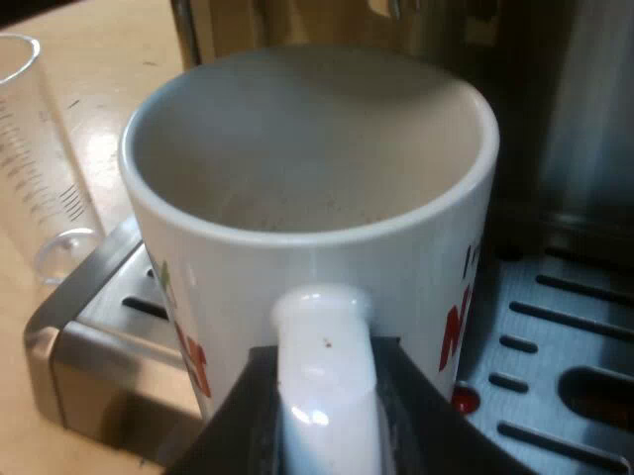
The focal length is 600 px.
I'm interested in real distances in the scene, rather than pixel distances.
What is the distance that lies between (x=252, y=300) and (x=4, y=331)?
0.230 m

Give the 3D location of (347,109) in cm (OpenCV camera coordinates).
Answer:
(0.6, -3.8, 16.6)

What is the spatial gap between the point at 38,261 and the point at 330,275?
242 mm

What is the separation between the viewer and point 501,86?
20.9 centimetres

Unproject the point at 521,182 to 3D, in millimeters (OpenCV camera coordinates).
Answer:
(75, -25, 233)

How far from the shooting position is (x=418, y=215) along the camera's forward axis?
4.26 inches

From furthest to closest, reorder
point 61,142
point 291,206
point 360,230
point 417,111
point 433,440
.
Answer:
point 61,142
point 291,206
point 417,111
point 360,230
point 433,440

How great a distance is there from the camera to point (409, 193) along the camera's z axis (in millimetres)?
168

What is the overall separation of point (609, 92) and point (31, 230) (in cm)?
25.0

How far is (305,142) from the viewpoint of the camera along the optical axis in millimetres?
171

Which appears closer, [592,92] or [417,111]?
[417,111]

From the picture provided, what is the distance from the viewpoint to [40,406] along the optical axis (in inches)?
9.40

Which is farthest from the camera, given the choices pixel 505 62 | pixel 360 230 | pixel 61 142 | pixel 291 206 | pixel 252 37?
pixel 61 142

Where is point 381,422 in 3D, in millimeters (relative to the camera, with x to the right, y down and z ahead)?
(8, 25, 87)

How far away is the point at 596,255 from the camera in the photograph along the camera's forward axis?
0.739ft

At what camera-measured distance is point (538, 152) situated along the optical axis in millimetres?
222

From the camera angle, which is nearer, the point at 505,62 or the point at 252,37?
the point at 505,62

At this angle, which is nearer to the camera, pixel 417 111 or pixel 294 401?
pixel 294 401

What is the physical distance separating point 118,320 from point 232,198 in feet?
0.262

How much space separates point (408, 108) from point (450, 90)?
1.4 centimetres

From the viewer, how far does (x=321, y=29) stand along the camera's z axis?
216 mm

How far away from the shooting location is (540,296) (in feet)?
0.706

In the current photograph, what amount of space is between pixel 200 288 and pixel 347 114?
72 mm
